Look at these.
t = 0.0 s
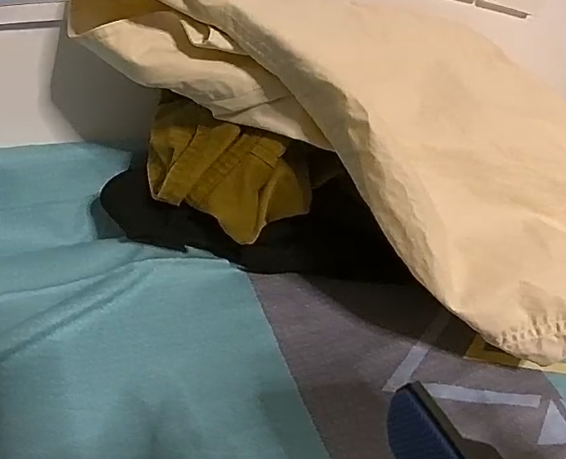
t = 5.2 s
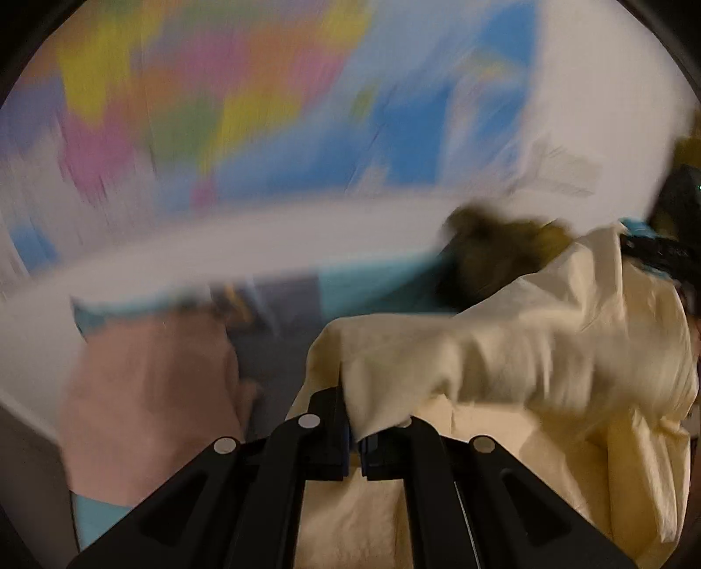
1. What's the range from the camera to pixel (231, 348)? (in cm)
30.8
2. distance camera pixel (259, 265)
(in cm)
27.0
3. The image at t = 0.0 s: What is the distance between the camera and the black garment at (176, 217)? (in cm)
31.1
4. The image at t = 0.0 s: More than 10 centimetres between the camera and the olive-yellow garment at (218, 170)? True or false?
true
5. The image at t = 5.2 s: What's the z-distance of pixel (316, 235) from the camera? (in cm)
26.2
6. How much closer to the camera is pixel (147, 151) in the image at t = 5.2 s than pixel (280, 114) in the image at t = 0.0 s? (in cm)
13.5
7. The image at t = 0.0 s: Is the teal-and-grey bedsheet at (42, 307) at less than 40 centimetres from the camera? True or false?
true
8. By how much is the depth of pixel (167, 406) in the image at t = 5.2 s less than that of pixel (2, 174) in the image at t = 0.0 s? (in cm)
11.6
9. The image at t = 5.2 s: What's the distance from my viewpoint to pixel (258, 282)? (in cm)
28.4
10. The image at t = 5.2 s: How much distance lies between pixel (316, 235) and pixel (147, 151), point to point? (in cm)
18.6
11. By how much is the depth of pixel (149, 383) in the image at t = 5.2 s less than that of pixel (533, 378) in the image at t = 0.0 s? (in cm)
6.7
